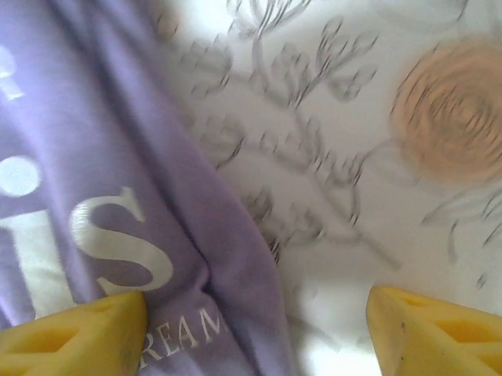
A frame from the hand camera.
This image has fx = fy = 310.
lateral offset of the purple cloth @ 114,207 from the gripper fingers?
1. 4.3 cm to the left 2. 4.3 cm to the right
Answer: 1.
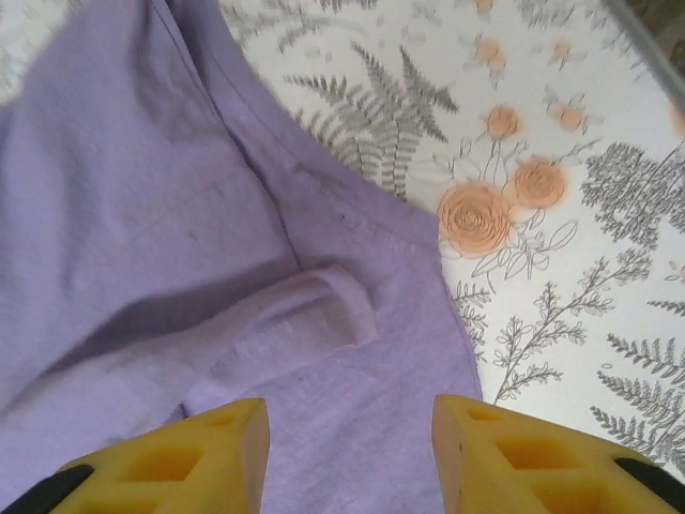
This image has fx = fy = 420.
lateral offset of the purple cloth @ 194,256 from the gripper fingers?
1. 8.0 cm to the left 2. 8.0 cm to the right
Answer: 1.
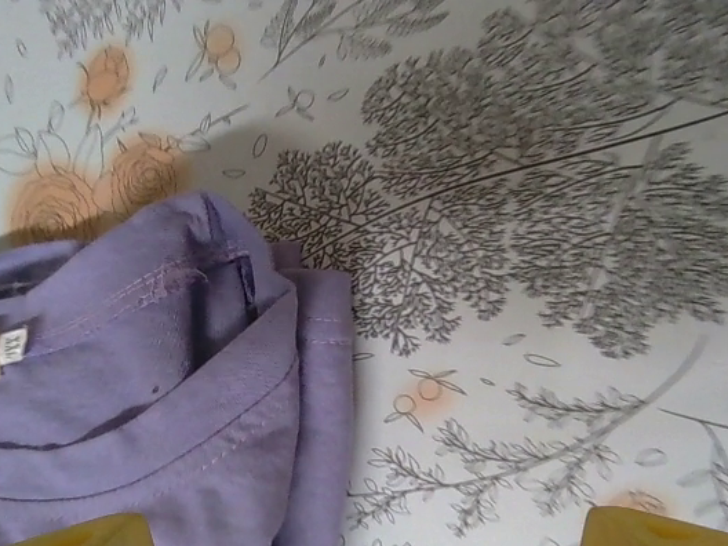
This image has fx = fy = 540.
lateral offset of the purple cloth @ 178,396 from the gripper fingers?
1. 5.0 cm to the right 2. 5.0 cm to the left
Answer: 2.
